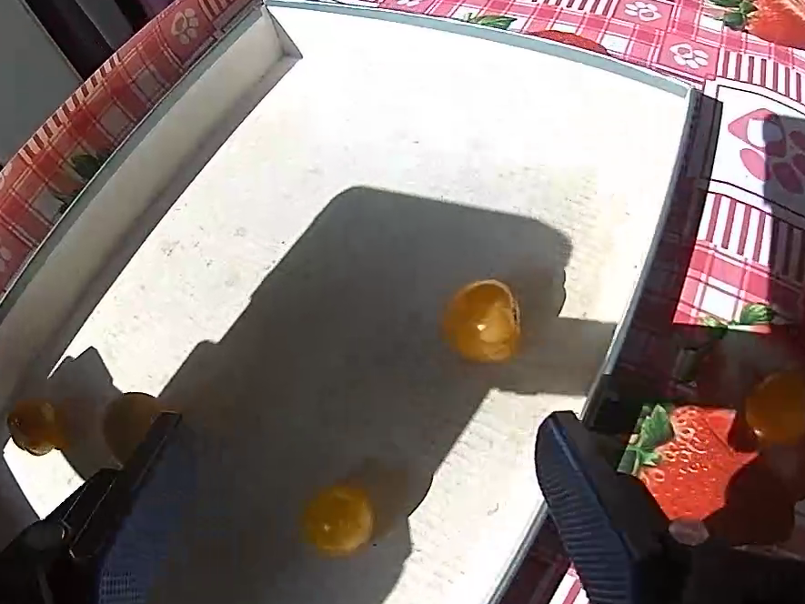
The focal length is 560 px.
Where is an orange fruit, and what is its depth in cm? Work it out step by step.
Position in the image: (481, 317)
Edges: (481, 281), (481, 361)
Size in pixels = 361 - 281 = 80 px
Real size ≈ 2.3 cm
Depth = focal length × real size / size in pixels = 560 × 2.3 / 80 = 16.1 cm
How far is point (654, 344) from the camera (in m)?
0.161
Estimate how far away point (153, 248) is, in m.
0.230
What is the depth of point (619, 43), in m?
0.232
